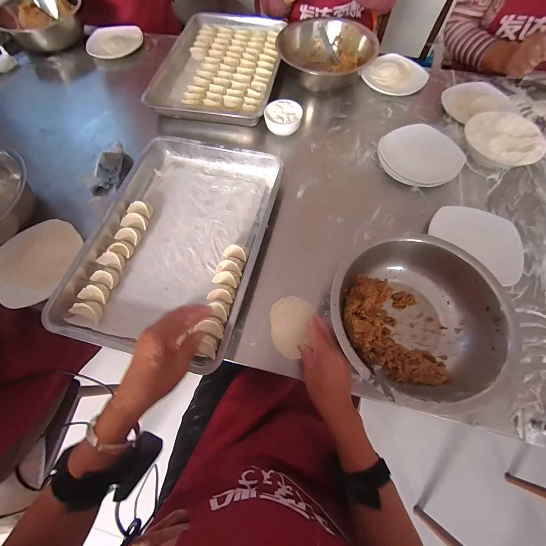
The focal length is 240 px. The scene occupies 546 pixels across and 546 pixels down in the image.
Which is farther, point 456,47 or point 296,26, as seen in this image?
point 456,47

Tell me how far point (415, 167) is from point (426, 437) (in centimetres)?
99.3

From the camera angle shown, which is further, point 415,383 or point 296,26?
point 296,26

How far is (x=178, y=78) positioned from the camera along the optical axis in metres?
0.764

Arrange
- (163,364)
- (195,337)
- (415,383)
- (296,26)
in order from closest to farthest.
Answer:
(163,364) < (195,337) < (415,383) < (296,26)

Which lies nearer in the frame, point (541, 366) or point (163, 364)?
point (163, 364)

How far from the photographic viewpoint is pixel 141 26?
972mm

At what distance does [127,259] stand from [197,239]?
0.153 meters

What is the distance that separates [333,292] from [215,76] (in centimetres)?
76.5

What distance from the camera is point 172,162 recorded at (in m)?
0.625

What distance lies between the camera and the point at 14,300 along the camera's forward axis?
463 millimetres

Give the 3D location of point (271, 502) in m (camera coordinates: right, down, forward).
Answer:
(-0.002, 0.261, 0.273)

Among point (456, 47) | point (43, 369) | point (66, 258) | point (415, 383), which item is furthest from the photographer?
point (456, 47)

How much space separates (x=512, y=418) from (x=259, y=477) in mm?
428

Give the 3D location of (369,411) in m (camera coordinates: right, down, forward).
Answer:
(0.409, 0.588, 1.019)

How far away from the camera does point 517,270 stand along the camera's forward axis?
48.0cm

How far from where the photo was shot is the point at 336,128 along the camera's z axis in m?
0.676

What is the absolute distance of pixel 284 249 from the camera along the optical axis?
0.547 metres

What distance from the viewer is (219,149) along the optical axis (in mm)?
583

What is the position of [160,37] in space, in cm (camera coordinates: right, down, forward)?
(-40.8, -84.9, 86.8)

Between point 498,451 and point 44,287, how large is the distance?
1496 mm

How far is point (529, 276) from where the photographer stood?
1.620 ft

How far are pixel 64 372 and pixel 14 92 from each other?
969 millimetres
